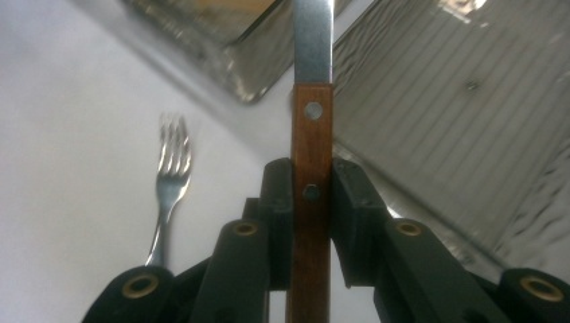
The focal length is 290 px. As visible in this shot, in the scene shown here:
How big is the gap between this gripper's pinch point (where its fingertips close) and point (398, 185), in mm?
119

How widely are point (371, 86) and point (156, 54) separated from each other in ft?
0.581

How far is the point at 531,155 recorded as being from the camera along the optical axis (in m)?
0.209

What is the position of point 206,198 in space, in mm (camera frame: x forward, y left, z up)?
(209, 56, -26)

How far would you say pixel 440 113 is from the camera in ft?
0.720

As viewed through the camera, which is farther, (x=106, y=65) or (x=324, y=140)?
(x=106, y=65)

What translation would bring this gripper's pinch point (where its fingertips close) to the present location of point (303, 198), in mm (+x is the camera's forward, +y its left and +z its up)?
(-27, 3, -4)

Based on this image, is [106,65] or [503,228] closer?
[503,228]

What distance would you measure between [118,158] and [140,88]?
0.059 m

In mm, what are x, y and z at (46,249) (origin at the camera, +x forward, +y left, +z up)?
(203, 167, -62)

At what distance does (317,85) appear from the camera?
8.3 centimetres

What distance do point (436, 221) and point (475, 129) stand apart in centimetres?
7.7

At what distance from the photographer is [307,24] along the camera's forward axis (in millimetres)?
85

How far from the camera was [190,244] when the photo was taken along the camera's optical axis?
0.660 feet

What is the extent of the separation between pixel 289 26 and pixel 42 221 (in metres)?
0.220

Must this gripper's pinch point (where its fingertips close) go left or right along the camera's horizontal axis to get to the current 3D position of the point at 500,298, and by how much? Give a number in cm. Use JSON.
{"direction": "right", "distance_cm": 3.3}

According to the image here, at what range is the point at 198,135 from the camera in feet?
0.728

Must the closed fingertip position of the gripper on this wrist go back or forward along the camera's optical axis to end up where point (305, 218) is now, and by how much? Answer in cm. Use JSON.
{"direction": "back", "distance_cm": 2.7}

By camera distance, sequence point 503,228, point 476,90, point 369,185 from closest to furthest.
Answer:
point 369,185, point 503,228, point 476,90

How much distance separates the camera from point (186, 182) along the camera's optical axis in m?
0.211

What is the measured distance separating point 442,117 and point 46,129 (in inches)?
12.03

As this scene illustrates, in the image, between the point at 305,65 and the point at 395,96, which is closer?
the point at 305,65

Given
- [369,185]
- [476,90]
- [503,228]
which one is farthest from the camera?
[476,90]

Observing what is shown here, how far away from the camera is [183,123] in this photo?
225mm

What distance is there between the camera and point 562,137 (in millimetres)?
212

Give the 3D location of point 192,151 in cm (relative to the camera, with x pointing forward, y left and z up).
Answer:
(21.9, 6.9, 0.8)

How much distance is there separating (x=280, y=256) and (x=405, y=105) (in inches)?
7.46
